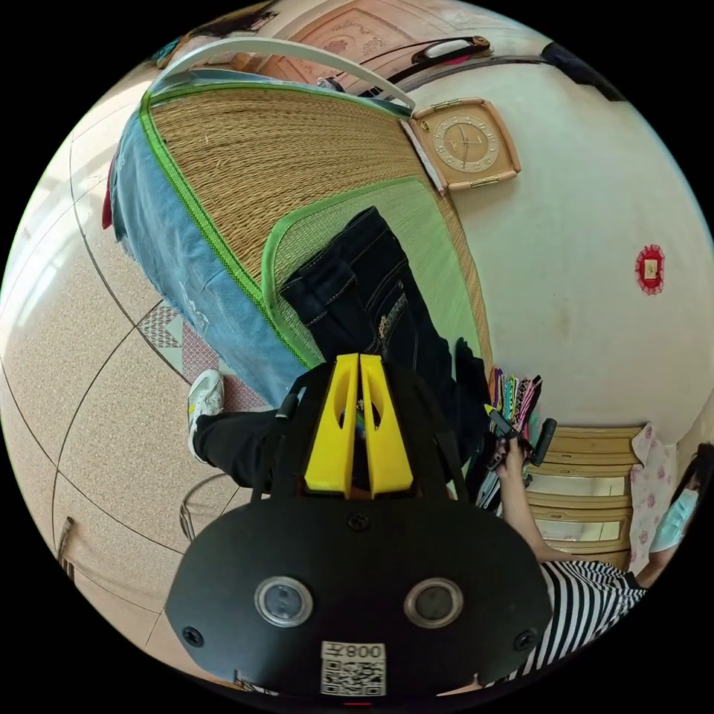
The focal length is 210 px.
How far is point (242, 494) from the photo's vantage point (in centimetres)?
68.4

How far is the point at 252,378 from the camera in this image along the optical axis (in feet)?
1.20

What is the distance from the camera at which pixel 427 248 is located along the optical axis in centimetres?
52.3

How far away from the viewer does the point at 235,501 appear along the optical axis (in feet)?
2.17

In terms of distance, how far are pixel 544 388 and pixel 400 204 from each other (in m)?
1.64

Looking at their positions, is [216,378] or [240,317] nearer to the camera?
[240,317]

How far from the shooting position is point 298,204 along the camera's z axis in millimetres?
222

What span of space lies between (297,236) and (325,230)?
0.05 meters

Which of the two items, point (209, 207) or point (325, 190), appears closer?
point (209, 207)

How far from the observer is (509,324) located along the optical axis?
1069 mm

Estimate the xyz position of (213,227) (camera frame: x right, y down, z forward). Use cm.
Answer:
(-14.4, -13.3, 14.8)

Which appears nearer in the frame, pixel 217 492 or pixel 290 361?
pixel 290 361

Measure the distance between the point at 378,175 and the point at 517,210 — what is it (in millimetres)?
738

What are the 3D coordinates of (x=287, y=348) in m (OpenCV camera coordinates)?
(-0.084, -0.018, 0.232)

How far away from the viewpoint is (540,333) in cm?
97.3

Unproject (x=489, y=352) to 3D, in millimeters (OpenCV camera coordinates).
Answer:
(831, -72, 1199)

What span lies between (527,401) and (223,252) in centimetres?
148.2

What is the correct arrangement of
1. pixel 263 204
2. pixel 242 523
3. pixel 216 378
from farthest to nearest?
pixel 216 378, pixel 263 204, pixel 242 523

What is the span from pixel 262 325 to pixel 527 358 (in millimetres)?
1543

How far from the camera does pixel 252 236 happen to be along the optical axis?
183 mm

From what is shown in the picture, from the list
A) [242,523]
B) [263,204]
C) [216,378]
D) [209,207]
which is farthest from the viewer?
[216,378]

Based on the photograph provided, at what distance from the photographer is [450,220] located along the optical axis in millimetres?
694

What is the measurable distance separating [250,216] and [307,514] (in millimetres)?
262
